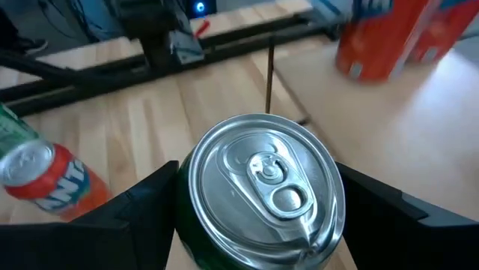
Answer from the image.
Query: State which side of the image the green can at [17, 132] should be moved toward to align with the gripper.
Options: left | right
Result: right
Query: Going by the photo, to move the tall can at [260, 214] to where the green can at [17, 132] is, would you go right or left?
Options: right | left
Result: left
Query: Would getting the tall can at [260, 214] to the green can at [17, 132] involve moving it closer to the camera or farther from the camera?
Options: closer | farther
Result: farther
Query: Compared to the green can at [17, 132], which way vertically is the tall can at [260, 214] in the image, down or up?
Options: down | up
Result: down
